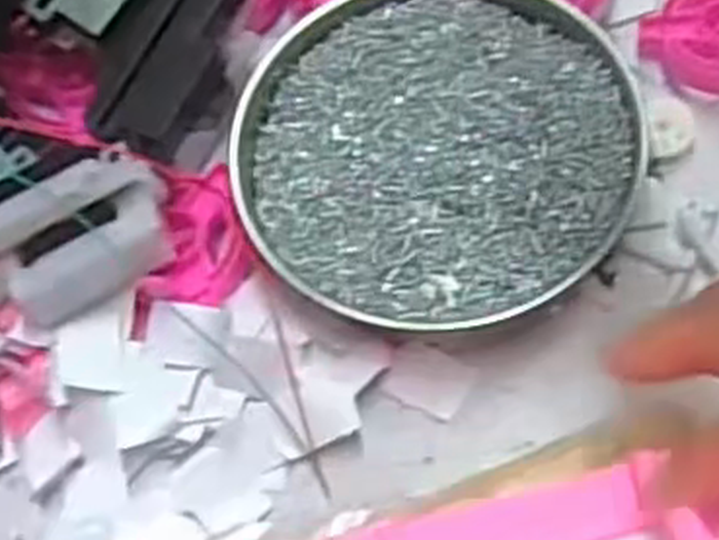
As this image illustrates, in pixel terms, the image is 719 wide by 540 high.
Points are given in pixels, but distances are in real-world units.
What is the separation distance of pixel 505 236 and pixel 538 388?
0.172 ft

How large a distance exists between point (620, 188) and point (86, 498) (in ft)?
0.66

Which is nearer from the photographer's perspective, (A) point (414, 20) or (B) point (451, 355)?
(B) point (451, 355)

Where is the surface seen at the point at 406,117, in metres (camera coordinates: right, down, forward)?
(0.017, -0.054, 0.403)

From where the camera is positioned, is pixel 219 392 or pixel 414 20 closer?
pixel 219 392

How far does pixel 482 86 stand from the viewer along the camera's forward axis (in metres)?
0.40

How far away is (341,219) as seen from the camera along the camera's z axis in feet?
1.29

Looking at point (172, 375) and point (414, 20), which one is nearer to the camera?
point (172, 375)

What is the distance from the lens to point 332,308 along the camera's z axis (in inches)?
14.87

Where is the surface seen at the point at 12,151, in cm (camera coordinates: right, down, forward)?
(-11.7, -4.0, 39.3)

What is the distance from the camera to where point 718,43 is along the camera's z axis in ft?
1.24

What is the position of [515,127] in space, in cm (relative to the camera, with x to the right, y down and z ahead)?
(5.4, -4.9, 38.9)

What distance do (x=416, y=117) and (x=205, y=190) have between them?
7.8cm

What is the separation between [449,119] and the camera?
39.9 cm

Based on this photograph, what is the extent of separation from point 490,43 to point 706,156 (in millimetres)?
87

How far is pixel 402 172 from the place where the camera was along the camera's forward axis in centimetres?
39.8

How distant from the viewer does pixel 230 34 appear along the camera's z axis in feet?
1.36

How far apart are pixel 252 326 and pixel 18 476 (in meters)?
0.09

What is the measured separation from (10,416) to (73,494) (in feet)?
0.11

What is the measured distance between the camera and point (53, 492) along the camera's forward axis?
0.37 metres

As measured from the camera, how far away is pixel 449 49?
408mm
